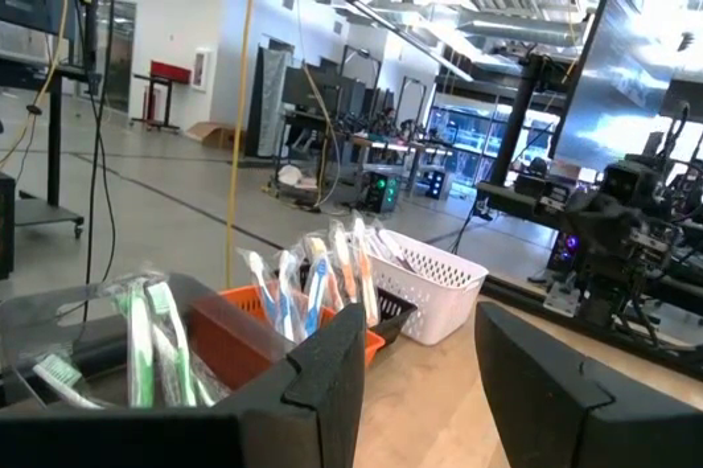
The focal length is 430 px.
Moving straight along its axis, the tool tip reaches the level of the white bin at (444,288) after thirty-six centimetres.
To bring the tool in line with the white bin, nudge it right.
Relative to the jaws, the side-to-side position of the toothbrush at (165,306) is eighteen centimetres left.
